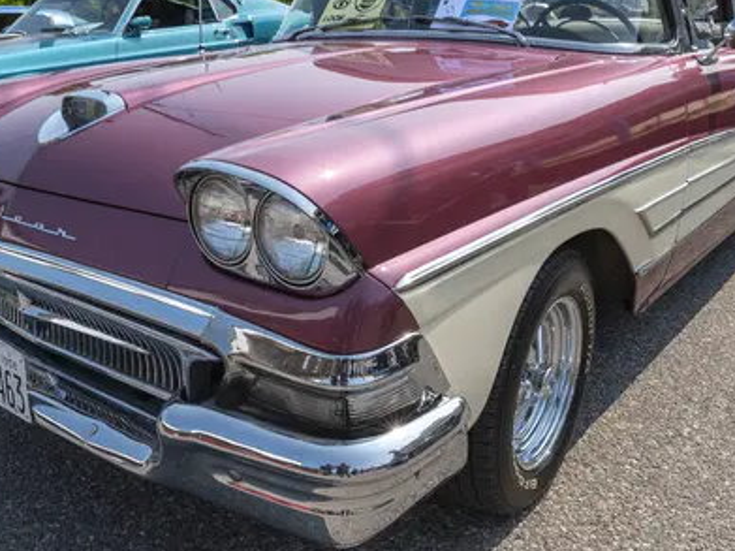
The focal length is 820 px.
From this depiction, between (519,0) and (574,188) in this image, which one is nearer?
(574,188)

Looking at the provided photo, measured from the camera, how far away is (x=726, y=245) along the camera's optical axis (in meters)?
4.56

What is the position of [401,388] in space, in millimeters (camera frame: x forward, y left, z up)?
(1569, -64, -213)

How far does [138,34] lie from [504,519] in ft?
17.8

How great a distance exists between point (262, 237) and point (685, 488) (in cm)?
152

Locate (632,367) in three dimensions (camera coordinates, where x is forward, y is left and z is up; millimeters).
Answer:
(3086, -984, -341)

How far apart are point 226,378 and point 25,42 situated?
5.35m

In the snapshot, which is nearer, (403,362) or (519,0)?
(403,362)

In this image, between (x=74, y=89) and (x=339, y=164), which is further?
(x=74, y=89)

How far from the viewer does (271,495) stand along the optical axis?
155 centimetres

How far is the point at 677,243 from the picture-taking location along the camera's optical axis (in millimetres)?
2797

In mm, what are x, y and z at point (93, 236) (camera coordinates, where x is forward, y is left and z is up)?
(1757, 589, 85)

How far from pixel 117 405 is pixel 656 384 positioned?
1.97 meters

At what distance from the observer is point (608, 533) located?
7.07ft

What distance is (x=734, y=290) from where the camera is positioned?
12.7 ft

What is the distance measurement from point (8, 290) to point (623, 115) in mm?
1674

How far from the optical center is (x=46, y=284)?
71.1 inches

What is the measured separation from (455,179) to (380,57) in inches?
41.9

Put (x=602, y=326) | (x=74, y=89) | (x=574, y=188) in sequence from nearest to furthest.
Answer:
(x=574, y=188)
(x=74, y=89)
(x=602, y=326)

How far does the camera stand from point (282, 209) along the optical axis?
1492 millimetres

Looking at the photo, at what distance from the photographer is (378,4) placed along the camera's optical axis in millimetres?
3118

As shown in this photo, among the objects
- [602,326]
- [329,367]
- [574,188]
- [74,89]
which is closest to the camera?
[329,367]

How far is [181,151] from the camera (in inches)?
72.0
